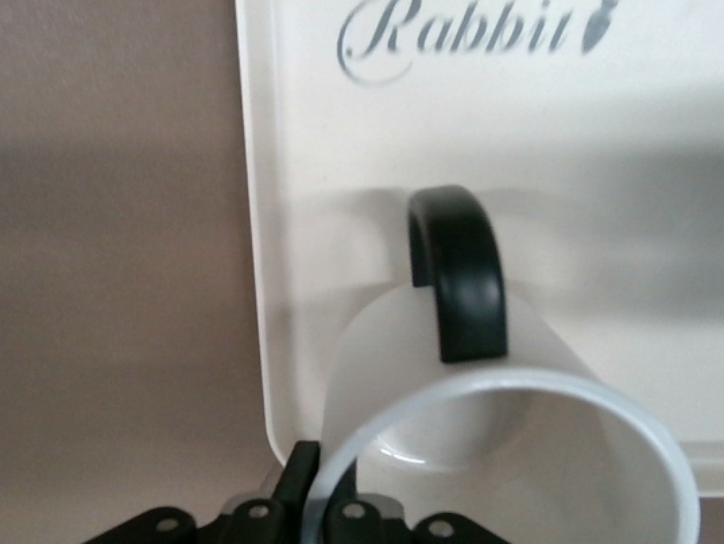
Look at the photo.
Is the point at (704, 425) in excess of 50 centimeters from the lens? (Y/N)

N

